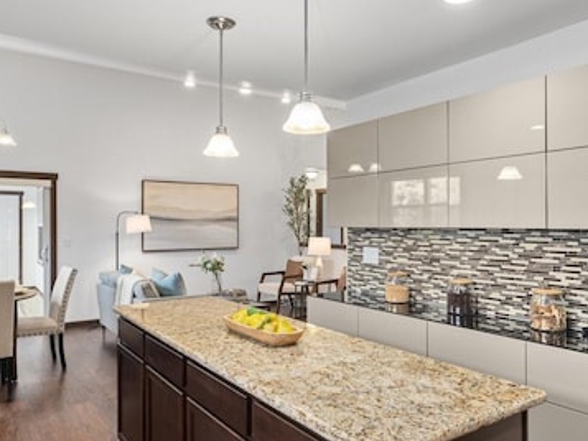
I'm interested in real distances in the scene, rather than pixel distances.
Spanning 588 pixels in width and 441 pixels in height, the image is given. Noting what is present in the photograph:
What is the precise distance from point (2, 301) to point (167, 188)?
3.58 metres

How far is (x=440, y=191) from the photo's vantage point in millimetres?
3113

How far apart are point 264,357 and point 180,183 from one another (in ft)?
19.3

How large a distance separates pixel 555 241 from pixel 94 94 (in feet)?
20.1

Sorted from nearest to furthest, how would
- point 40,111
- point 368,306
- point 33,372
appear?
point 368,306 < point 33,372 < point 40,111

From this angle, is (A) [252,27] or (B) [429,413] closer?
(B) [429,413]

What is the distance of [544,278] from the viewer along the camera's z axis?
9.10 feet

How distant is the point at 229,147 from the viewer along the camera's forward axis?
2920mm

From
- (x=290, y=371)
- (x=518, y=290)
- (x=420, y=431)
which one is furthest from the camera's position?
(x=518, y=290)

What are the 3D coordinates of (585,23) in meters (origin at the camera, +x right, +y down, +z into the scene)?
(1.52, -1.02, 2.62)

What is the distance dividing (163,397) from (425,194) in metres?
1.95

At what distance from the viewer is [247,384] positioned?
1.64m

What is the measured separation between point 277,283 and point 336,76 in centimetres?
484

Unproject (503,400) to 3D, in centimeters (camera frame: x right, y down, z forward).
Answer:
(63, 54, 149)

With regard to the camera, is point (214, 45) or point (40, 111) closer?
point (214, 45)

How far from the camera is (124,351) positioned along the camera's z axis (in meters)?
2.91

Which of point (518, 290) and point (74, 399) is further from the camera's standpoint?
point (74, 399)

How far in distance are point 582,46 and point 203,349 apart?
2427 mm

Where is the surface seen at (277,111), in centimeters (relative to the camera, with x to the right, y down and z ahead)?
(-26, -181, 847)

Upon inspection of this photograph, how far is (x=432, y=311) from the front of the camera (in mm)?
3307

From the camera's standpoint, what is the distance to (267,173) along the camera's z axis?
8.44 metres

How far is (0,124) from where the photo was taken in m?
6.29

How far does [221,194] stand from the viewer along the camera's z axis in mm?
7912
